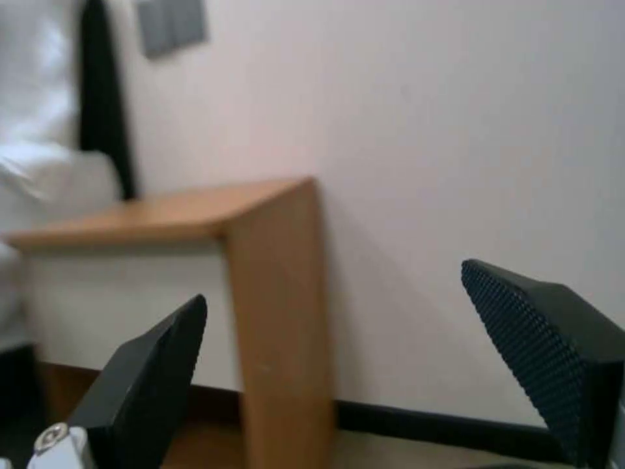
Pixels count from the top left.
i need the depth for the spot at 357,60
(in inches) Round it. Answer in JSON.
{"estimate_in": 22}
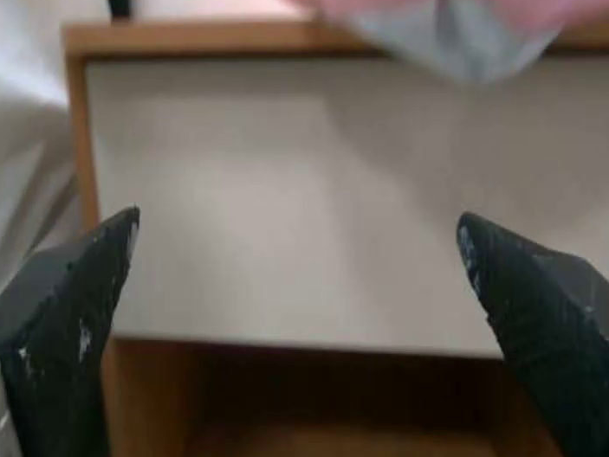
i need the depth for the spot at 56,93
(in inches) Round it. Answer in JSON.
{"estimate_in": 13}
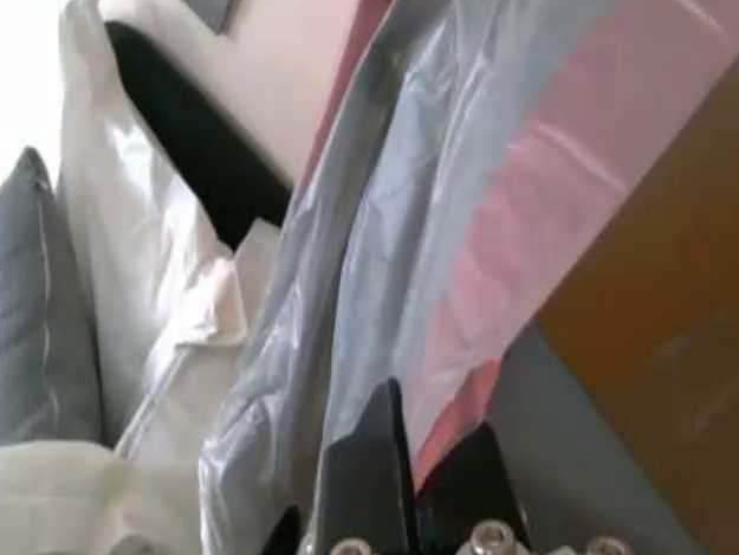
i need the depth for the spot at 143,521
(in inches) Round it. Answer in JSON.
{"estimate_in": 19}
